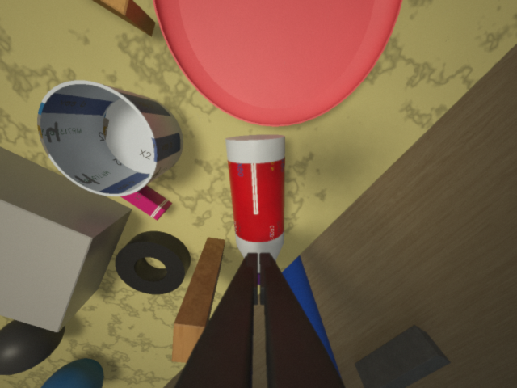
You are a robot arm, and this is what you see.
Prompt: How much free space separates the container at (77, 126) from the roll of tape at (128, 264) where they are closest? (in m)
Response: 0.061 metres.

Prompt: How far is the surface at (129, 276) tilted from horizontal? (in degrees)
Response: 0°.

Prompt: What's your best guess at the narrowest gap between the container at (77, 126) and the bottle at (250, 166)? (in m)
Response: 0.039 metres.

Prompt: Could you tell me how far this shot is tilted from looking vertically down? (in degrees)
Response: 22°.

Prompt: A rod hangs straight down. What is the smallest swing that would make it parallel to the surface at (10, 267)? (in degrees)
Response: 90°.

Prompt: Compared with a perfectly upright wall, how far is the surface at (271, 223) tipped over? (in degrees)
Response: 66°.

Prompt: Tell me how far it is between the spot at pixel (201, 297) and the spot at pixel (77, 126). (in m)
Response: 0.148 metres.

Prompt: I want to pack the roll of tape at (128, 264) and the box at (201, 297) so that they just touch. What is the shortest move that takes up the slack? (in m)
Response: 0.015 metres.

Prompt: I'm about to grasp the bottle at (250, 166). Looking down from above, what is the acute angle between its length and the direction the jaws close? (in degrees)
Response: 88°.

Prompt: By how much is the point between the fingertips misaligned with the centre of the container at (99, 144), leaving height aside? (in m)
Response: 0.121 metres.

